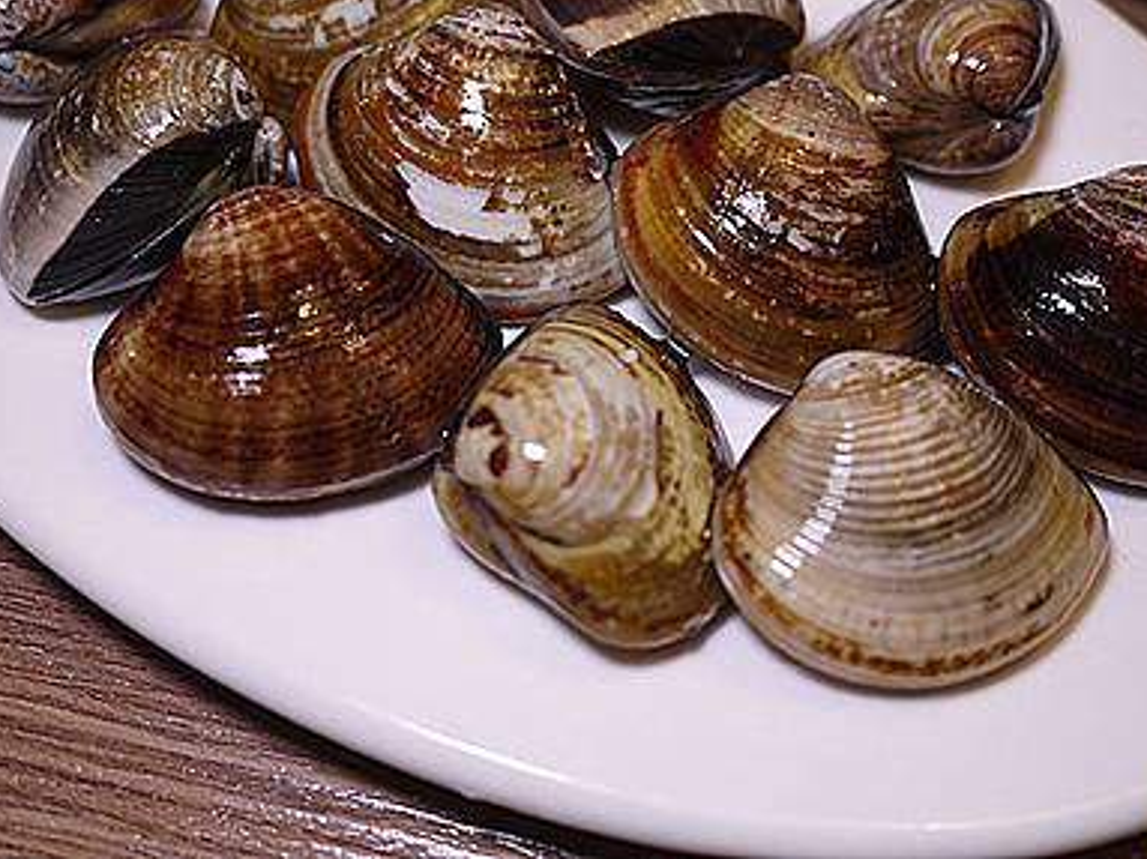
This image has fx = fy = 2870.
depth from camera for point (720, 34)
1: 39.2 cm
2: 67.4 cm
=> 1
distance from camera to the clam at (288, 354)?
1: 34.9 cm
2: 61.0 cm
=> 1
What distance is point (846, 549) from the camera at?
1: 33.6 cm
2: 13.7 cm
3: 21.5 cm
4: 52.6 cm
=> 1
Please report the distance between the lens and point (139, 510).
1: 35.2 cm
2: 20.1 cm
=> 1
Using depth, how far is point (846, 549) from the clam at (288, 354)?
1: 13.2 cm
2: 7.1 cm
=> 2
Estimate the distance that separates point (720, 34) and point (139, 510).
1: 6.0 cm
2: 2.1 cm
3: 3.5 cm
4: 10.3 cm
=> 4
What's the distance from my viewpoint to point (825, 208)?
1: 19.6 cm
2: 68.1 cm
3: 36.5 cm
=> 3
